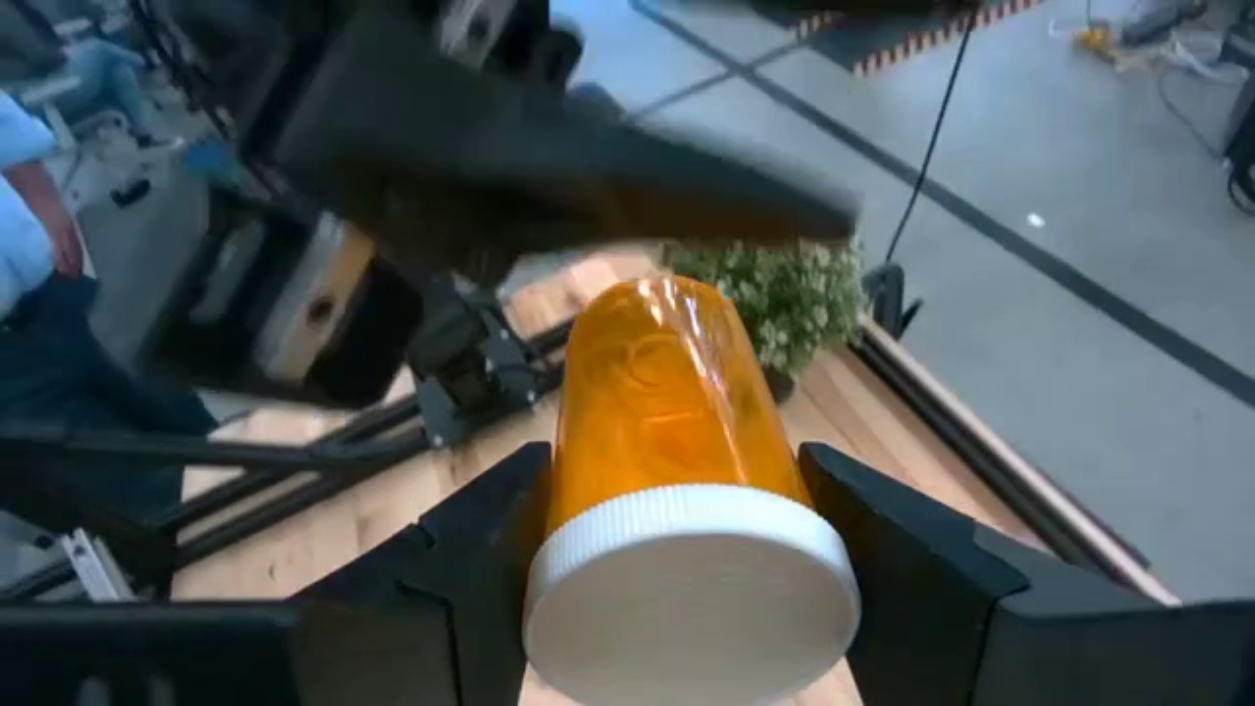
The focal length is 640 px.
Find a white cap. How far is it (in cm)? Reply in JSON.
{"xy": [695, 589], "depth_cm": 8.0}
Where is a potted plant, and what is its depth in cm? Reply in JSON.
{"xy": [791, 287], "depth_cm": 48.0}
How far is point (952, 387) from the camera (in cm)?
155.5
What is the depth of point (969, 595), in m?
0.062
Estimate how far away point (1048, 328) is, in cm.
159.8
